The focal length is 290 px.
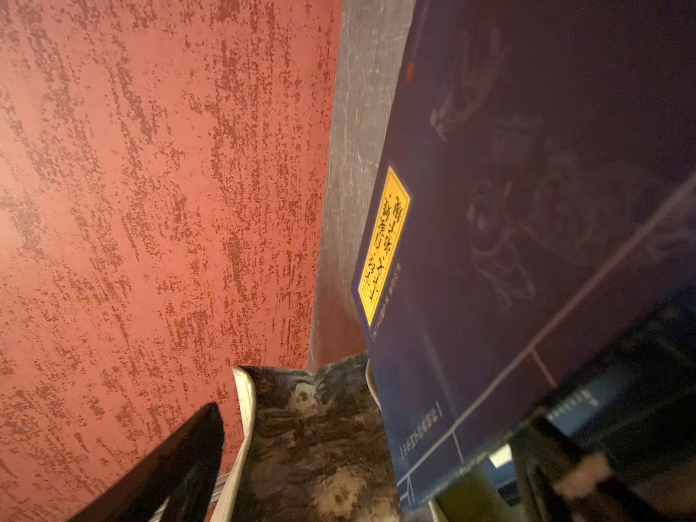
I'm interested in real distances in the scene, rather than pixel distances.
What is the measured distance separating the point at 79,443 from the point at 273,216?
48.8cm

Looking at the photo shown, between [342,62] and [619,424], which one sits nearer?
[619,424]

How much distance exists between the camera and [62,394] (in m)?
0.45

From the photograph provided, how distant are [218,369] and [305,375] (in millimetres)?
344

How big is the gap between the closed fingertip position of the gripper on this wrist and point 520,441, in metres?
0.05

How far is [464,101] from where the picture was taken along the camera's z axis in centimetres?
9.6

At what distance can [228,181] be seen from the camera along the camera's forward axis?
0.38 meters

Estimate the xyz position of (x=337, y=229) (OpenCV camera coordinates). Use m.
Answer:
(-0.013, -0.040, 0.396)

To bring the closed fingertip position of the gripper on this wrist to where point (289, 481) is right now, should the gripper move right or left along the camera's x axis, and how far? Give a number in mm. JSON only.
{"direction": "left", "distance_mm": 49}

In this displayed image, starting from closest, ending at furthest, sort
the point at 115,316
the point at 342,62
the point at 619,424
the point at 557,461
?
1. the point at 557,461
2. the point at 619,424
3. the point at 342,62
4. the point at 115,316

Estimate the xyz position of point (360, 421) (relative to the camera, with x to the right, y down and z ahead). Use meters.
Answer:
(0.012, 0.135, 0.266)

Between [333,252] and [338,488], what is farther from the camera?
[333,252]

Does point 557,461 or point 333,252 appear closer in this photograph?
point 557,461

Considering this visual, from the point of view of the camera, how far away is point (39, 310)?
368 mm

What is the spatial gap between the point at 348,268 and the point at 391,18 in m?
0.24

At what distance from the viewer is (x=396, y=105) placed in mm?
145

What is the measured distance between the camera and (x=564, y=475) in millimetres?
69

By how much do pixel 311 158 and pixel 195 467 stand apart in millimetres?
376

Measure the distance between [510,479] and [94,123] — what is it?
42.3 centimetres

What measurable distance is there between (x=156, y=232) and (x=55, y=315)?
0.515ft

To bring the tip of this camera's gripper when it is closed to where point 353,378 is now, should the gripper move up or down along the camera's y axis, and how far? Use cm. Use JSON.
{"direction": "down", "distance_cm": 6.4}

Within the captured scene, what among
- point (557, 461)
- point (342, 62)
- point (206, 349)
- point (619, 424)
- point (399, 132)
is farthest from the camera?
point (206, 349)

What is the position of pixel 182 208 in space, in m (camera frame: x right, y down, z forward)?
(-0.204, -0.061, 0.373)

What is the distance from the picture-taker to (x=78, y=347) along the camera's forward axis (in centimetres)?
41.5

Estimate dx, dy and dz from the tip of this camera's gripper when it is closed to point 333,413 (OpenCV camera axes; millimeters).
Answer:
(-18, 85, 185)

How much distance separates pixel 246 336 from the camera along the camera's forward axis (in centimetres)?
54.4

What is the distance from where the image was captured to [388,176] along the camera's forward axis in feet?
0.51
